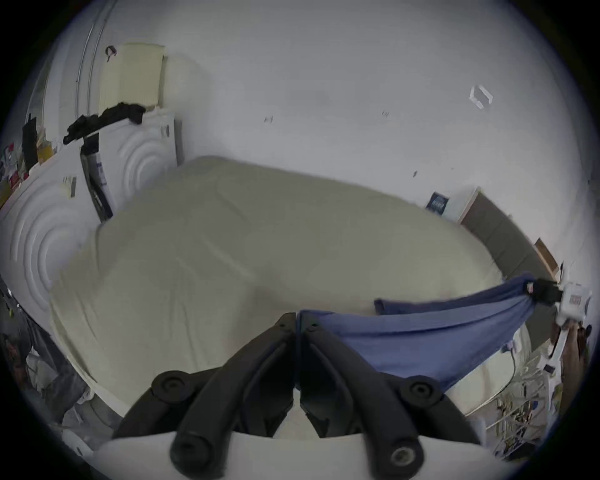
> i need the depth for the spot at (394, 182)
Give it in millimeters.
Close to 1030 millimeters.
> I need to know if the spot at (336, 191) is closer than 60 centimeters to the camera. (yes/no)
no
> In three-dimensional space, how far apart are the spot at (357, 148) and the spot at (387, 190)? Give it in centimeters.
Straight line: 35.0 centimeters.
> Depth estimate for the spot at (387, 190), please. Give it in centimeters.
Somewhere near 107.1 centimeters.
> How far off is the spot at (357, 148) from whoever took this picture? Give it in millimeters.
I'd estimate 932 millimeters.
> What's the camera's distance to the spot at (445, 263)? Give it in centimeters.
Looks like 62.1 centimeters.
